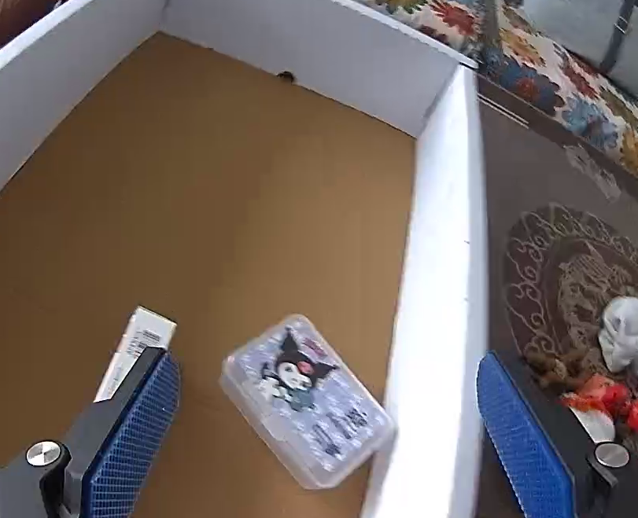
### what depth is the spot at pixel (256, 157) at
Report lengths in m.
~0.385 m

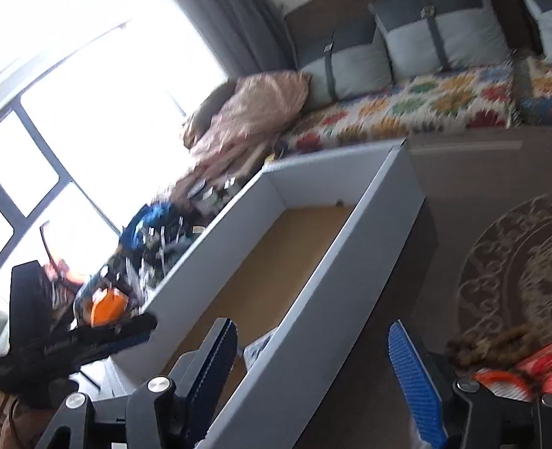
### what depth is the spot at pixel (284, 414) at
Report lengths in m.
~0.243 m

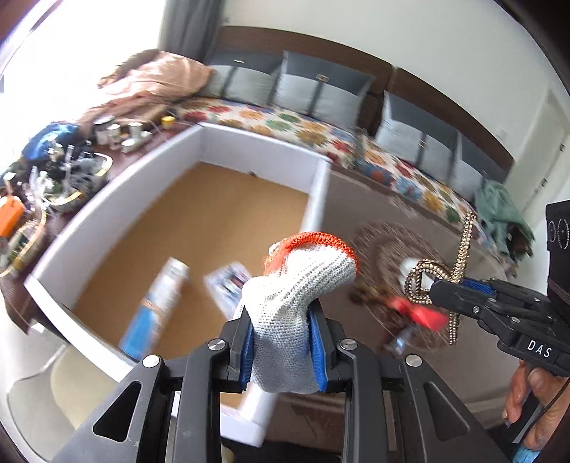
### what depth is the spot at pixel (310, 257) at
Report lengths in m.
~0.124 m

